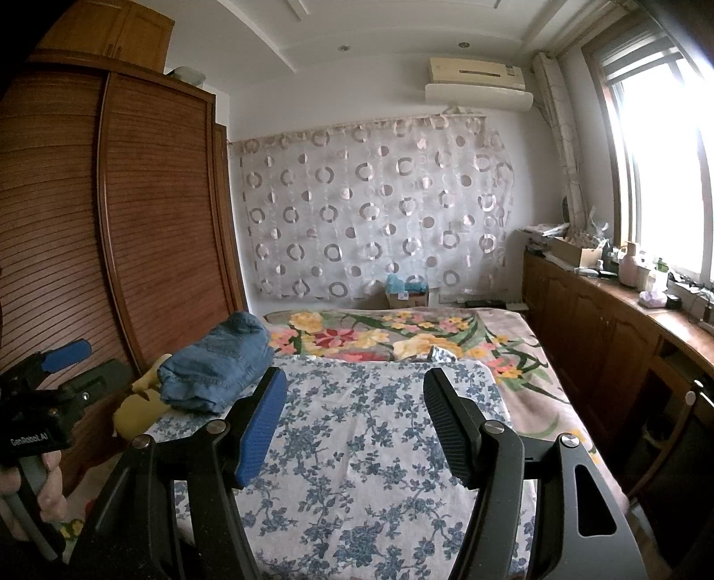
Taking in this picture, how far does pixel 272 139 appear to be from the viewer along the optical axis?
1971mm

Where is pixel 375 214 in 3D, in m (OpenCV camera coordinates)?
(0.153, -0.676, 2.049)

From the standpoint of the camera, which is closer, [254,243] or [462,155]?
[462,155]

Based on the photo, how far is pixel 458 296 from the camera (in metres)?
2.095

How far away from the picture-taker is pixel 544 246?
1.684 metres

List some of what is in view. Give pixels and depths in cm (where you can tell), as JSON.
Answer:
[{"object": "yellow toy", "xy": [133, 410], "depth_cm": 48.8}, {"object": "wardrobe", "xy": [156, 214], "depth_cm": 86.5}, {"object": "floral sheet", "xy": [357, 446]}]

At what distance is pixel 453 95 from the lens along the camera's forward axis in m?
1.537

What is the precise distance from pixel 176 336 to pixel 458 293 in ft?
6.290

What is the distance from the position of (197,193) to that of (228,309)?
2.068 feet

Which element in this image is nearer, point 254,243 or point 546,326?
point 546,326

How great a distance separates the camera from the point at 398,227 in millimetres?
2056

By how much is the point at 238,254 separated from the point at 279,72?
169.8 cm

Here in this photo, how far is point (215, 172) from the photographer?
1.203m

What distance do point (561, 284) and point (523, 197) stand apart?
0.800 metres

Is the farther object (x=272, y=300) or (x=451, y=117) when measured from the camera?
(x=272, y=300)

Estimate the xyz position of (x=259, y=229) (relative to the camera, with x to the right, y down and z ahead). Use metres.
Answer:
(-0.819, -0.624, 2.221)

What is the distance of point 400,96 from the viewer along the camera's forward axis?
1.726 metres

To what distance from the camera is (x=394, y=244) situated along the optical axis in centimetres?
209.8
